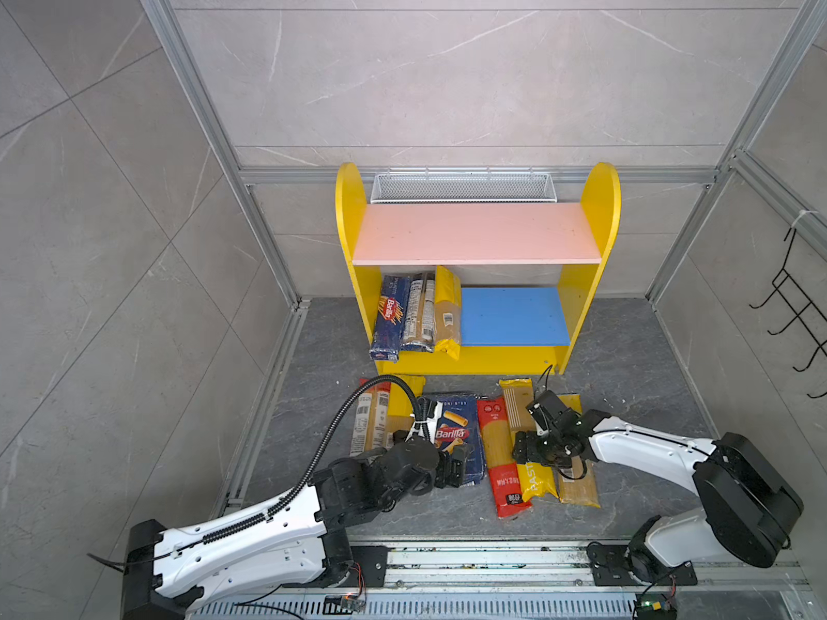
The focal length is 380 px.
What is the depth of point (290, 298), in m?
1.23
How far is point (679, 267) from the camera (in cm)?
114.4
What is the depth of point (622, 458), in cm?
58.6
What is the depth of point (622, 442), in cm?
57.4
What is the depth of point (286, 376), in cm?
104.4
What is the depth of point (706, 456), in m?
0.47
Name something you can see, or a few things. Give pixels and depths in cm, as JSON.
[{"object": "blue Barilla spaghetti box", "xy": [388, 329], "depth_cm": 91.4}, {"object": "aluminium base rail", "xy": [490, 579], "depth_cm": 74.1}, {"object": "yellow shelf unit", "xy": [541, 260], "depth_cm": 73.2}]
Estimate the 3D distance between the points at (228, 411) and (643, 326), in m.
1.17
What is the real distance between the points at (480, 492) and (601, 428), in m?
0.36
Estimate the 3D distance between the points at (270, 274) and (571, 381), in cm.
93.6
